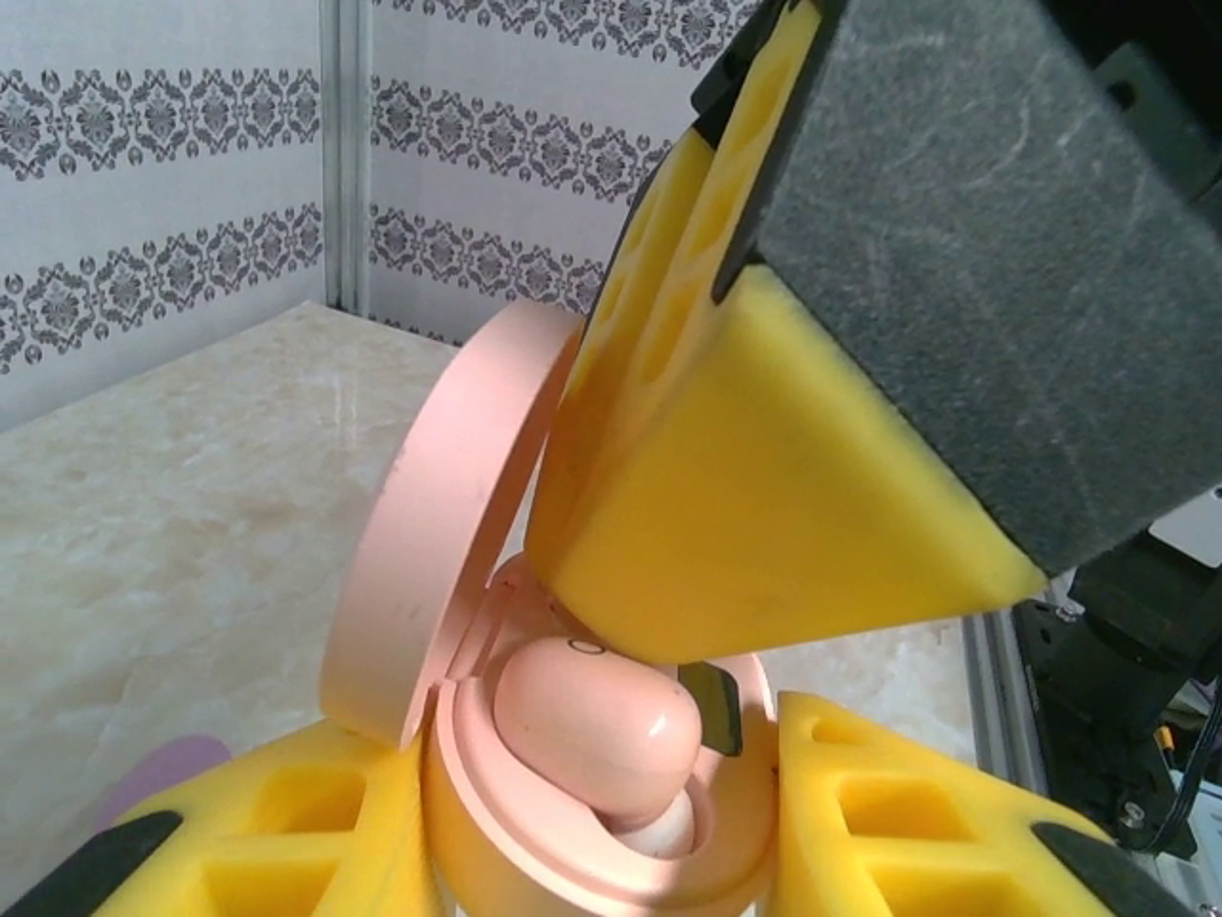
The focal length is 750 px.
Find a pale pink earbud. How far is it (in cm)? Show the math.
Pixel: (596, 721)
Endpoints: (514, 654), (682, 787)
Size in pixels = sqrt((682 - 514)**2 + (787 - 654)**2) = 214 px
True size ~ 2.1 cm
Distance from the camera = focal length * true size / size in pixels = 750 * 2.1 / 214 = 7.4 cm
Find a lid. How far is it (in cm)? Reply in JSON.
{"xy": [447, 505], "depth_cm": 6.5}
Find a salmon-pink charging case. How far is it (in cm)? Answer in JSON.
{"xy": [426, 629], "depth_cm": 6.6}
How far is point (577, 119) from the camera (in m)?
0.736
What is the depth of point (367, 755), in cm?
7.2
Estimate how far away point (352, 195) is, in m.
0.838
